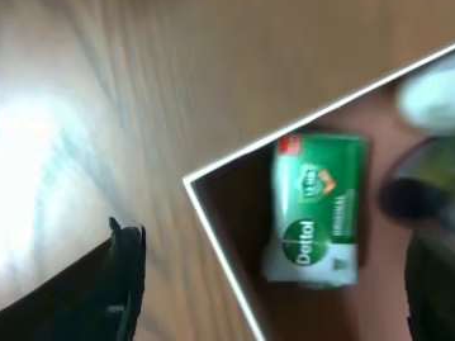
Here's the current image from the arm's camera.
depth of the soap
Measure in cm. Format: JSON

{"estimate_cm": 23.4}

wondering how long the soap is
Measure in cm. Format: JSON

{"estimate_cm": 8.8}

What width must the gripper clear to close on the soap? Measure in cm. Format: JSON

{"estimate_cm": 5.0}

